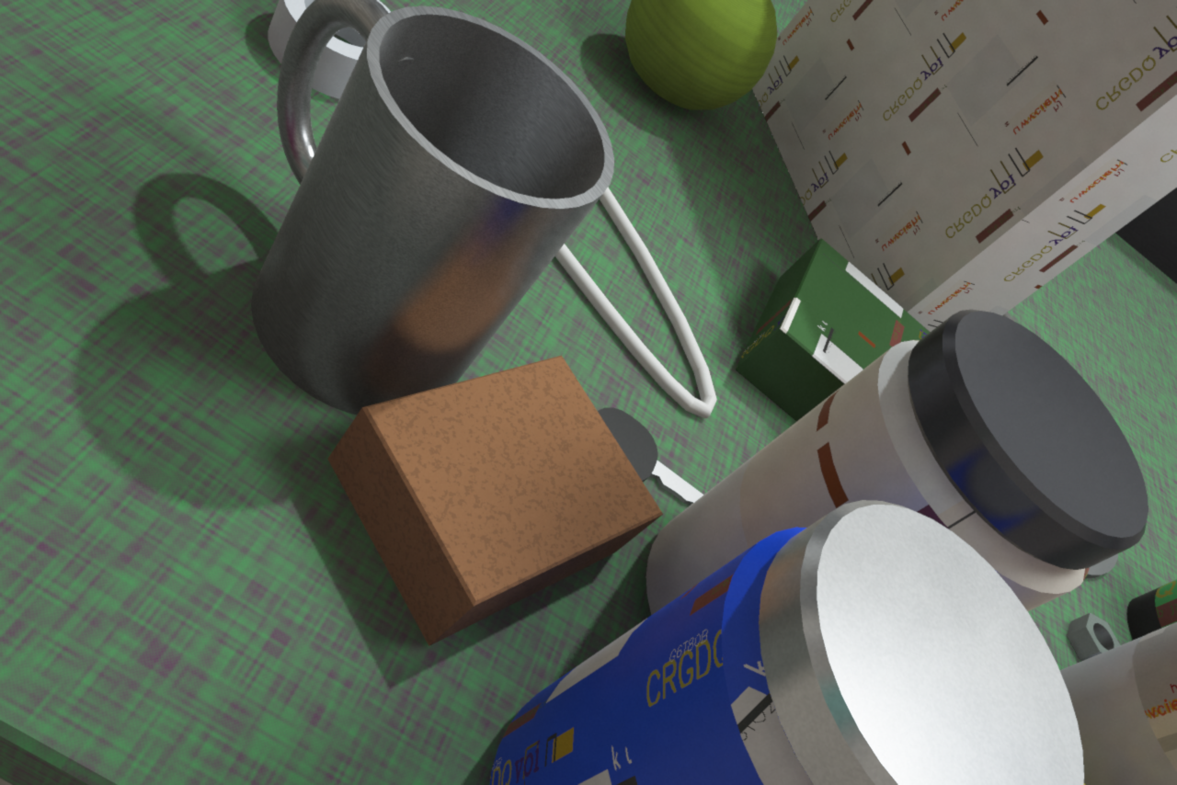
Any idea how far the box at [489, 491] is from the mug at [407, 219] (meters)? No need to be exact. 0.08
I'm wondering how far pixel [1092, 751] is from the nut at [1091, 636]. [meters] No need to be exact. 0.07
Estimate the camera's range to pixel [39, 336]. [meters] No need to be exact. 0.24
